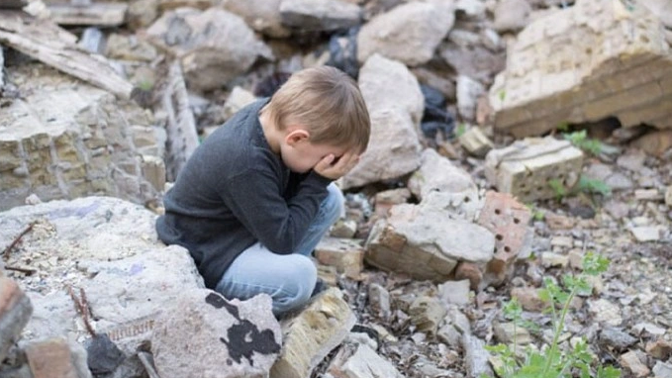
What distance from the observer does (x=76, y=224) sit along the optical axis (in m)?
3.03

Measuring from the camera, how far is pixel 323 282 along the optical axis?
3.19 meters

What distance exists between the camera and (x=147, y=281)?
2665 millimetres

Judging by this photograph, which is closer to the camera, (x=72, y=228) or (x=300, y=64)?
(x=72, y=228)

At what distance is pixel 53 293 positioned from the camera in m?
2.60

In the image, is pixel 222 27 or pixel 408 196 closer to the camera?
pixel 408 196

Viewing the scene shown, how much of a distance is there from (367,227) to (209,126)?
1.52 metres

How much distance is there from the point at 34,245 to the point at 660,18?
4298 millimetres

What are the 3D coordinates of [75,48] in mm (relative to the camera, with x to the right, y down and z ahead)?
(-1471, -792, 4312)

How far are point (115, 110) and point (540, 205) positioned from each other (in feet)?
8.10

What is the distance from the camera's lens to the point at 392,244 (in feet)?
12.2

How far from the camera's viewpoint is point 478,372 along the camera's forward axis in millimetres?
3115

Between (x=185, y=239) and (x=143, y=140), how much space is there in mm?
1394

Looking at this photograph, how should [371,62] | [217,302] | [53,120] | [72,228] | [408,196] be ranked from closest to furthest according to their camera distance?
[217,302] → [72,228] → [53,120] → [408,196] → [371,62]

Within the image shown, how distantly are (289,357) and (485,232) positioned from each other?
1586 millimetres

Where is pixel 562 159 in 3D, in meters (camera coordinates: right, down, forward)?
(1.31, -0.17, 4.43)

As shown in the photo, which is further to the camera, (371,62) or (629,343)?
(371,62)

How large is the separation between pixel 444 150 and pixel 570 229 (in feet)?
3.33

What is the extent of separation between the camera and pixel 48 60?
13.4 ft

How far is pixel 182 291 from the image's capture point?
103 inches

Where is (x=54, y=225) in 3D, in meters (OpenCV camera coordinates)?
(-1.11, 0.14, 3.02)

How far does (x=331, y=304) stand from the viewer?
115 inches

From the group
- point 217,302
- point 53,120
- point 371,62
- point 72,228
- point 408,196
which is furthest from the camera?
point 371,62
